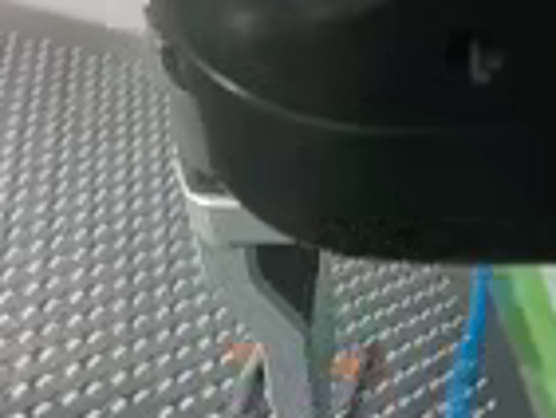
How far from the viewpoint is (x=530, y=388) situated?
2.063ft

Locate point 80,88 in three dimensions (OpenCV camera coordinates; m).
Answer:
(-0.123, -0.075, 0.805)

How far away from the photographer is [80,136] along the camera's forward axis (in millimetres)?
746

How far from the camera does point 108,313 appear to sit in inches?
22.96

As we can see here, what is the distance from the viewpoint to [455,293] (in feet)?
2.308

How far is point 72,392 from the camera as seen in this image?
523 mm

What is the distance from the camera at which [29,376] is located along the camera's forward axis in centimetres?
52.3

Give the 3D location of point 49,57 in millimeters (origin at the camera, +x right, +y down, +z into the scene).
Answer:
(-148, -98, 839)

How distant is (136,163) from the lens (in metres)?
0.735

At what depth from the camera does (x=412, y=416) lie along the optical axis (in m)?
0.574

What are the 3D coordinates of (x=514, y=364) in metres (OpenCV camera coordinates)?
(0.129, 0.085, 0.646)

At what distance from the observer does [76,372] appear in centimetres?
53.6
